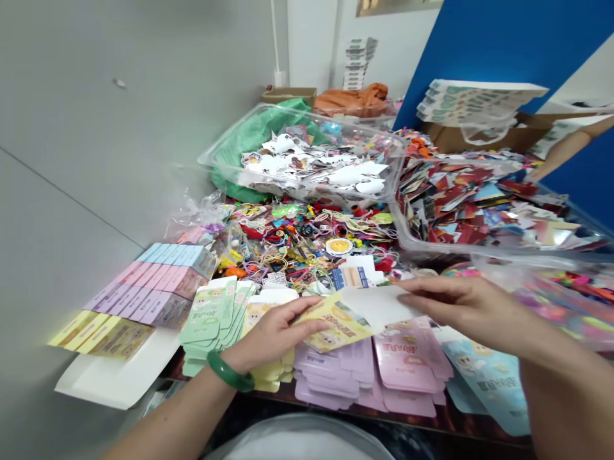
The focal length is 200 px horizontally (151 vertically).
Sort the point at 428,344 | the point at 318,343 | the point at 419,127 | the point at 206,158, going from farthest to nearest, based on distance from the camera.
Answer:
the point at 419,127 > the point at 206,158 > the point at 428,344 > the point at 318,343

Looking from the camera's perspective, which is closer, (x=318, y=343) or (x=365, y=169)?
(x=318, y=343)

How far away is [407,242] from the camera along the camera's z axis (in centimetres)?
39.8

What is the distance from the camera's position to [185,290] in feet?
1.141

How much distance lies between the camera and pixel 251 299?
353 millimetres

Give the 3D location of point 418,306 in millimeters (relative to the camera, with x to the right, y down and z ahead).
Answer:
(110, 102, 215)

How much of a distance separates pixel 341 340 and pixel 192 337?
0.238 meters

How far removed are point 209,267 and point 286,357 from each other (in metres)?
0.270

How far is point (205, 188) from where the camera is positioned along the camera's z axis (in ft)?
1.964

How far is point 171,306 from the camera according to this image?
0.312m

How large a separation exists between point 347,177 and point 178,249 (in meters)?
0.449

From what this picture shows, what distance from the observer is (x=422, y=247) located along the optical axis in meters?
0.400

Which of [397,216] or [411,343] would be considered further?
[397,216]

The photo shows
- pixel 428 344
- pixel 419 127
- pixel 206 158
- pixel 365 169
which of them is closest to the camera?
pixel 428 344

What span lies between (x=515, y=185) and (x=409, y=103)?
2.515 ft

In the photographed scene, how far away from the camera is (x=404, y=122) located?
1.090 metres

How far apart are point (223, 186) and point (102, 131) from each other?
104.3cm

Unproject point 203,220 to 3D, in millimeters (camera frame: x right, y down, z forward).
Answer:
(-271, -33, 493)

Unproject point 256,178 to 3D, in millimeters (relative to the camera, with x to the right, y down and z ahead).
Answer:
(-145, -191, 553)

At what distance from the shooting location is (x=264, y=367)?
0.932ft

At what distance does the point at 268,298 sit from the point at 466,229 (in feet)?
1.401

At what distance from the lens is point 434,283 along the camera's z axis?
207 mm

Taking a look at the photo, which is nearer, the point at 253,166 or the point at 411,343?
the point at 411,343
